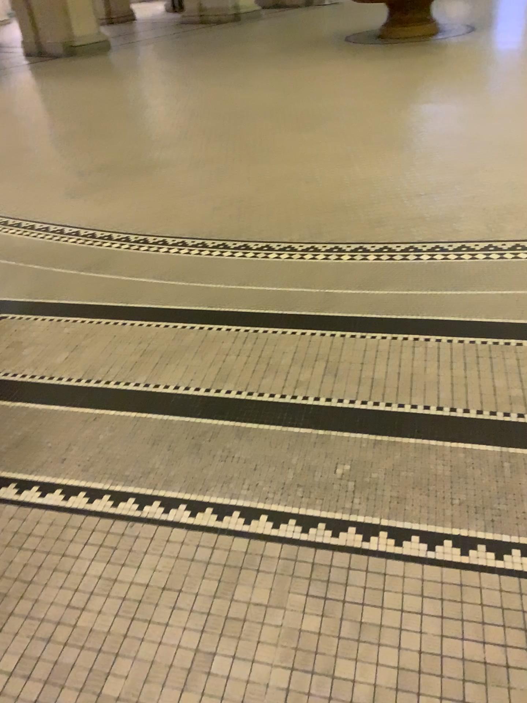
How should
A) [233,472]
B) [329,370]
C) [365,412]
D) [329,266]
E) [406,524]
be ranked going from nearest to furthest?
[406,524]
[233,472]
[365,412]
[329,370]
[329,266]

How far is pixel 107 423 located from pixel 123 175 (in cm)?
288

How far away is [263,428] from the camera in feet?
6.25

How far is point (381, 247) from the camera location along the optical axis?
9.69ft

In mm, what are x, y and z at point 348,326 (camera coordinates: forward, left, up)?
(2357, -350, 69)

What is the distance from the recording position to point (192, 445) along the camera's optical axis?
1871 mm

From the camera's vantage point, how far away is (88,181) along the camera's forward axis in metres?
4.36

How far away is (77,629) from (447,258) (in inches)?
87.1

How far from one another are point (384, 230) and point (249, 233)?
0.74 metres

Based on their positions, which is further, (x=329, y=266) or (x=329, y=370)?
(x=329, y=266)

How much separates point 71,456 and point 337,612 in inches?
39.1

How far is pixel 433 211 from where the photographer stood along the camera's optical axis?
3.25 m

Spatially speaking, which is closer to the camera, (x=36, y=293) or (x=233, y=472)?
(x=233, y=472)

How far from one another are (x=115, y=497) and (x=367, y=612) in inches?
31.0

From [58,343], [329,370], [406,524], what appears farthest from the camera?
[58,343]

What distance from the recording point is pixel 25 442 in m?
1.97

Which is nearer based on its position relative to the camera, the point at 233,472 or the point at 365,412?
the point at 233,472

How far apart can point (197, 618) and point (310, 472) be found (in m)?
0.53

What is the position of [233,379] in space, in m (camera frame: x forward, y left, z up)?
(2.15, 0.11, -0.13)

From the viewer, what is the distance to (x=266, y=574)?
1453 mm

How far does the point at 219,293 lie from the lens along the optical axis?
270 cm

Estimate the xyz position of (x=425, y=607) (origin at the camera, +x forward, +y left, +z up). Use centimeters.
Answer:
(134, -38, -60)

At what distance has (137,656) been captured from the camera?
4.30 ft
